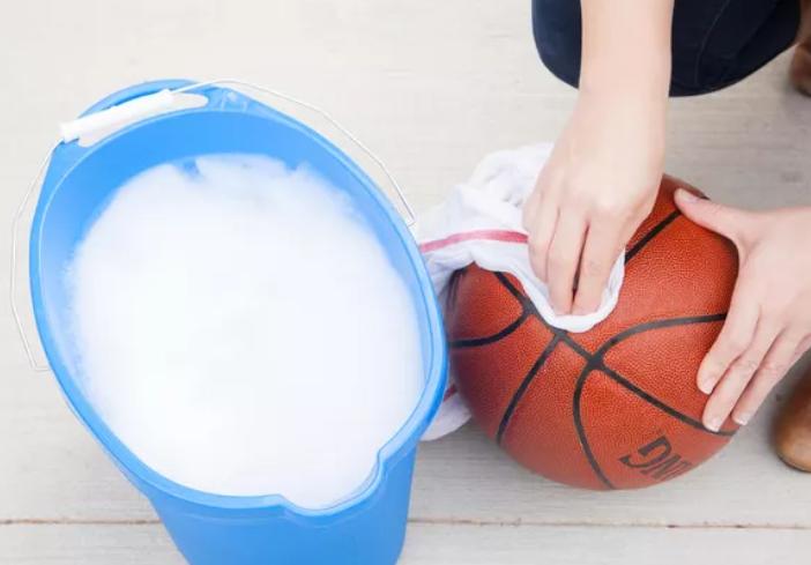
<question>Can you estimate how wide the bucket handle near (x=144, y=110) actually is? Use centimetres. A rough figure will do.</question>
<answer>24cm</answer>
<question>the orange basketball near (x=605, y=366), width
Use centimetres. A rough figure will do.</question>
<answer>21cm</answer>
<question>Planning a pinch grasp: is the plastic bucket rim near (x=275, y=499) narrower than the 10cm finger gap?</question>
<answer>no</answer>
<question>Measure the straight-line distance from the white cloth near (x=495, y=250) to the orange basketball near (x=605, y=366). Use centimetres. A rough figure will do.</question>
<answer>12cm</answer>
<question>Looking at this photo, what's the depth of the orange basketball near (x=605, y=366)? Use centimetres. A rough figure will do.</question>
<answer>108cm</answer>
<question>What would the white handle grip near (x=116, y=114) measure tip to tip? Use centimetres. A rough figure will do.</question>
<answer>9cm</answer>
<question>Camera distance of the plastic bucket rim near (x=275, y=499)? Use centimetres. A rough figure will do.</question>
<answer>101cm</answer>
